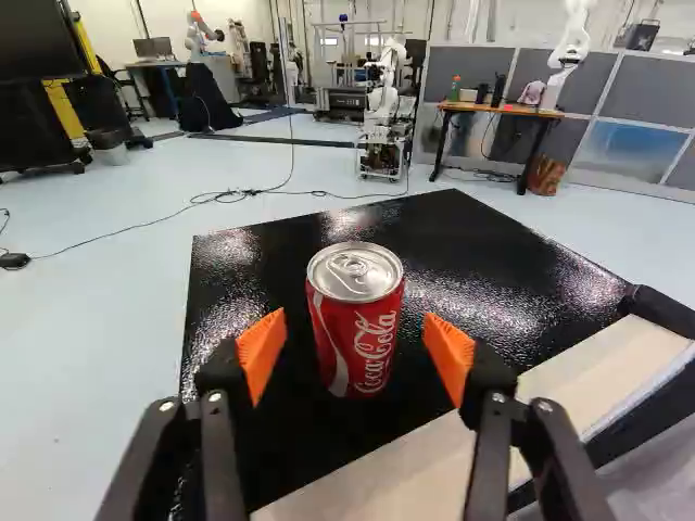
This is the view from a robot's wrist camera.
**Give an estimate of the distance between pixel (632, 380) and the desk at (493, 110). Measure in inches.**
110.7

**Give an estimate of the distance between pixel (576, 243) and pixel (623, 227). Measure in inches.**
26.1

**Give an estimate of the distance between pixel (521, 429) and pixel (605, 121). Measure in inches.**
146.0

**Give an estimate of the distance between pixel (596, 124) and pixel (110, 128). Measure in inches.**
217.6

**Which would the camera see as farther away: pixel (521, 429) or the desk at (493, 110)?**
desk at (493, 110)

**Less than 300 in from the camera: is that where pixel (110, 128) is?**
Yes

